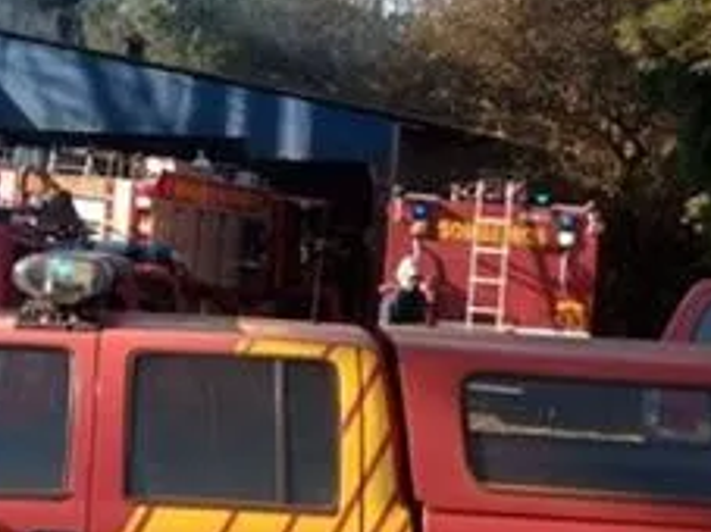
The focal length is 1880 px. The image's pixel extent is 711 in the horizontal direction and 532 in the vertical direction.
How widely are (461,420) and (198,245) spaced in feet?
60.1

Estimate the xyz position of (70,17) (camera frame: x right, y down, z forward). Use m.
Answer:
(-7.28, -6.36, 47.59)

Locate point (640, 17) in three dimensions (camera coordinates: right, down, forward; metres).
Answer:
(3.69, -3.24, 24.74)

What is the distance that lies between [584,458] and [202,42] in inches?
1874

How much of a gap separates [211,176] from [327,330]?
18.8 m

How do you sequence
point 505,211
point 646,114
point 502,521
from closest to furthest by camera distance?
point 502,521
point 505,211
point 646,114

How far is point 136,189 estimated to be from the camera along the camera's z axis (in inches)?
902

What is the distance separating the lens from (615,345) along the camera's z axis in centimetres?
587

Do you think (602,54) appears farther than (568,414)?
Yes

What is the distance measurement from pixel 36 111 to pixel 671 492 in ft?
97.9

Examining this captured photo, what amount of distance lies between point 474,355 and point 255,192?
19537mm

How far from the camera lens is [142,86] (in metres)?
33.8

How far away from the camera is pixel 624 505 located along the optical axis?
5.47 metres

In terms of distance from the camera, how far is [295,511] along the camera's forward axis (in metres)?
5.39

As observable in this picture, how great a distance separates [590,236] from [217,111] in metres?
13.7

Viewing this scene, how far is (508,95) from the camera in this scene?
34306 millimetres

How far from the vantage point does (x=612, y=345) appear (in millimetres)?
5871

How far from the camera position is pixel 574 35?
3360 cm

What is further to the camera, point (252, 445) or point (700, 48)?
point (700, 48)

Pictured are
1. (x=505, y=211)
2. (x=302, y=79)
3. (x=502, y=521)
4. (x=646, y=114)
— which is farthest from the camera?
(x=302, y=79)

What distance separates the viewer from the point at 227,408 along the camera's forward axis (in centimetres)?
552

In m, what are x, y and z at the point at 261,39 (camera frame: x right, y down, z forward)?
(-2.61, -6.29, 51.92)
